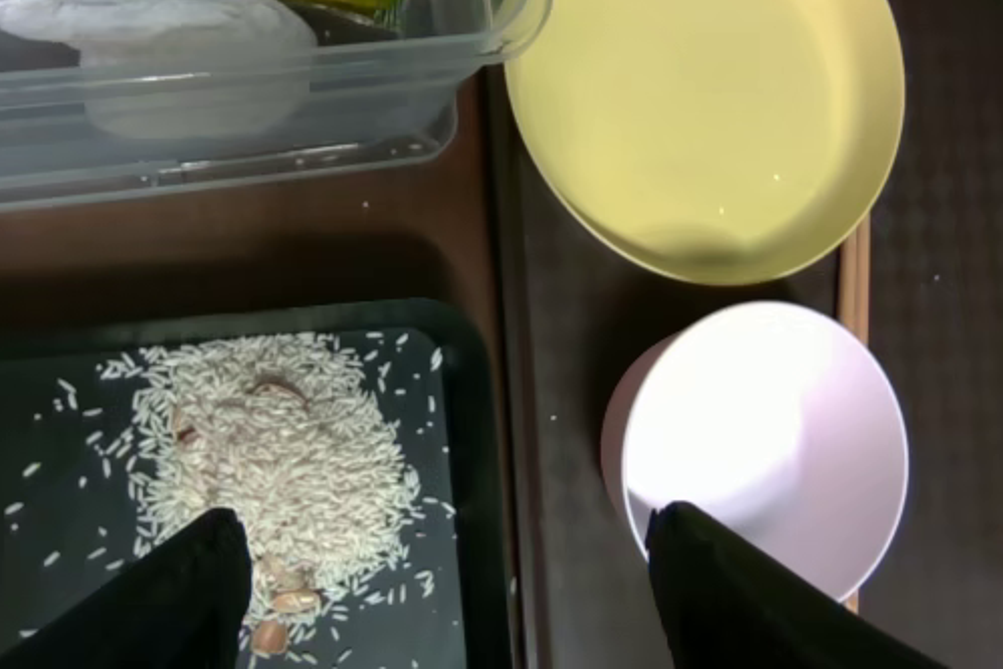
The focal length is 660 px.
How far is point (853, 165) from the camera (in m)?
0.291
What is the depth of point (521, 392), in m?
0.271
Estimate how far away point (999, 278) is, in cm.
31.9
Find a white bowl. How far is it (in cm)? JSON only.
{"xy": [752, 420], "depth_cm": 28.5}
